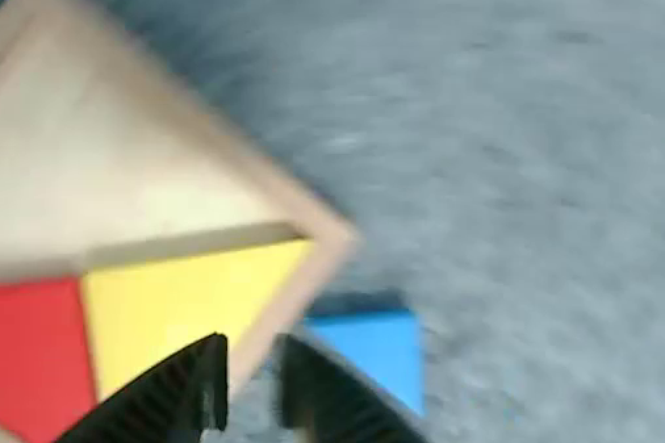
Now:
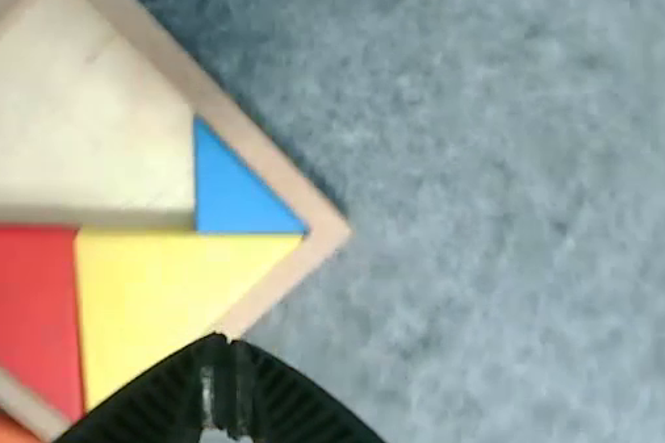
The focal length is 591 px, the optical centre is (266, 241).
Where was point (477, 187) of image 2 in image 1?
[475, 175]
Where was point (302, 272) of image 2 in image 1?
[315, 284]
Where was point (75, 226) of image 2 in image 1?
[81, 272]
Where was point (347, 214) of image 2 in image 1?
[352, 220]
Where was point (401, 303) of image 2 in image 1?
[419, 304]
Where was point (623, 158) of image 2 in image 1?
[614, 125]
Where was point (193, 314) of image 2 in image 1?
hidden
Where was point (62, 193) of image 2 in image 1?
[64, 241]
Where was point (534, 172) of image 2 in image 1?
[528, 152]
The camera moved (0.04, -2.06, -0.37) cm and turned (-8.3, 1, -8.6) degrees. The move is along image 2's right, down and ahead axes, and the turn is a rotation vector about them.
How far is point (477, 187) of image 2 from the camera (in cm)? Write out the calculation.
Same point in image 1: (475, 175)
Lens distortion: small
Corrected for the turn = (475, 175) rotated by (8.3, -1, 8.6) degrees = (482, 120)
Shift in y = 120 - 187 = -67 px
Pixels from centre = 120 - 241 = -121 px
Depth = (focal length * move down - pixels from centre * move ahead) / shift = (591 * (-2.06) - (-121) * (-0.37)) / (-67) = (-1217.46 - 44.77) / (-67) = -1262.23 / (-67) = 18.8 cm
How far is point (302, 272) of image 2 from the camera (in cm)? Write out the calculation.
Same point in image 1: (315, 284)
Lens distortion: small
Corrected for the turn = (315, 284) rotated by (8.3, -1, 8.6) degrees = (304, 205)
Shift in y = 205 - 272 = -67 px
Pixels from centre = 205 - 241 = -36 px
Depth = (focal length * move down - pixels from centre * move ahead) / shift = (591 * (-2.06) - (-36) * (-0.37)) / (-67) = (-1217.46 - 13.32) / (-67) = -1230.78 / (-67) = 18.4 cm
